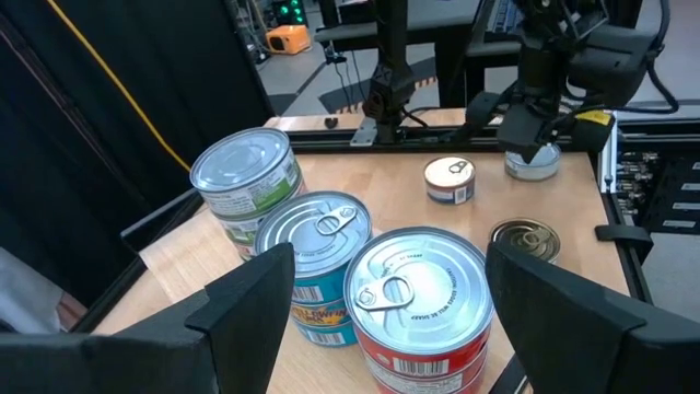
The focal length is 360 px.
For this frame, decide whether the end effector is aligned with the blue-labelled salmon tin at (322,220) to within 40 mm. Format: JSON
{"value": false}
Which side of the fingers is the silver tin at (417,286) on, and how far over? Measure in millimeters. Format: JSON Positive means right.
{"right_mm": 27}
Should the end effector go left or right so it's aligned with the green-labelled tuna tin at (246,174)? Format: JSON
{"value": "left"}
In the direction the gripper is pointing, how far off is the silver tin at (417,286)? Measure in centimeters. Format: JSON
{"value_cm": 8.0}
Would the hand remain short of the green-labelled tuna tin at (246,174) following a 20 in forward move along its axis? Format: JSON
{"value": false}
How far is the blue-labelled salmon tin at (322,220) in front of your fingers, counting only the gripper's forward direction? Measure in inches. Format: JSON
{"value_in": 5.8}
